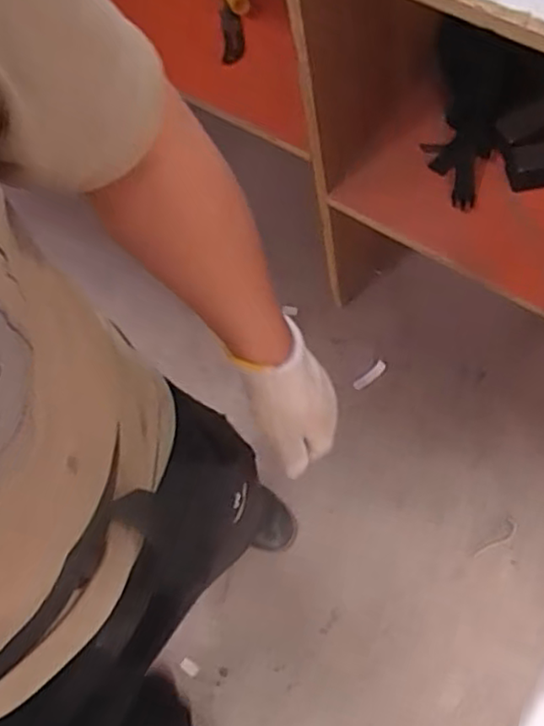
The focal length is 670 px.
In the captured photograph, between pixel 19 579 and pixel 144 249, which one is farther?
pixel 144 249

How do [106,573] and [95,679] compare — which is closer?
[106,573]

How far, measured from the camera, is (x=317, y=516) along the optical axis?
1.178 metres

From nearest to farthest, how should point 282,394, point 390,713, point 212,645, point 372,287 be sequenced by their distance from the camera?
point 282,394, point 390,713, point 212,645, point 372,287

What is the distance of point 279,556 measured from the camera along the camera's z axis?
1.156 metres

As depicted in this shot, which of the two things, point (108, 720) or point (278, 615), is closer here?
point (108, 720)

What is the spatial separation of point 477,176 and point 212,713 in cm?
94.5

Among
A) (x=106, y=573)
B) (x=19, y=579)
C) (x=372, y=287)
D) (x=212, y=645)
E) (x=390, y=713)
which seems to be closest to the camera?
(x=19, y=579)

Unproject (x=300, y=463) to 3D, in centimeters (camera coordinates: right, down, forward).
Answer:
(2.9, 9.2, 60.8)

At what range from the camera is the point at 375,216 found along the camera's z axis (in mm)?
1019

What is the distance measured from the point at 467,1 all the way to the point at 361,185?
50.9 cm

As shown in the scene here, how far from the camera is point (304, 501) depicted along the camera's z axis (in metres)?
1.192

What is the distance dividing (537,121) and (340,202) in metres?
0.340

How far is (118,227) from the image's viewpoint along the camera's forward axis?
0.435 meters

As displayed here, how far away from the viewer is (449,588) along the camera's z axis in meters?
1.073

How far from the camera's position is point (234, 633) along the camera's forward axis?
44.12 inches

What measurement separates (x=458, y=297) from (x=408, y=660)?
648mm

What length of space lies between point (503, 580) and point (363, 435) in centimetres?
35.6

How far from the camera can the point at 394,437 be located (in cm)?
122.3

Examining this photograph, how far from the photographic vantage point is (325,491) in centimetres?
119.7

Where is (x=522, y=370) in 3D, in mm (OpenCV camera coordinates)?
(468, 13, 1188)

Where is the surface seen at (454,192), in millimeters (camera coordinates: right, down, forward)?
(286, -265, 1017)

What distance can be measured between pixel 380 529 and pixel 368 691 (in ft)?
0.856
